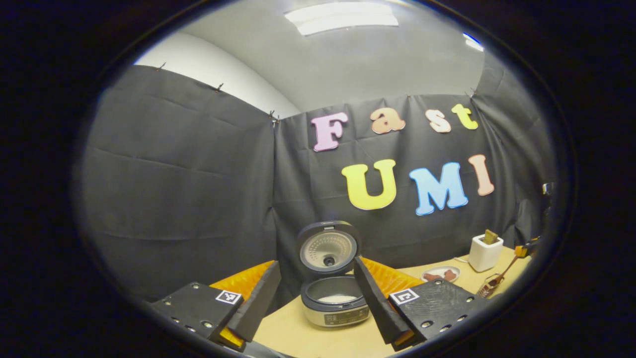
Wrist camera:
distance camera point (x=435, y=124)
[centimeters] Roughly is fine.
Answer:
That's 86 centimeters.
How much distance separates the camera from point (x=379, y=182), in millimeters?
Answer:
It's about 936 millimeters away.
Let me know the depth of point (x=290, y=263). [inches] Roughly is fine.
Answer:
Close to 39 inches.
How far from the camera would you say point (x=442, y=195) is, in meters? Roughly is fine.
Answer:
Its depth is about 0.75 meters.
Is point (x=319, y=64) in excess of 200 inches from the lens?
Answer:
nope
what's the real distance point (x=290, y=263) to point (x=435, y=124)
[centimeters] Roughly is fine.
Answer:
The distance is about 156 centimeters.
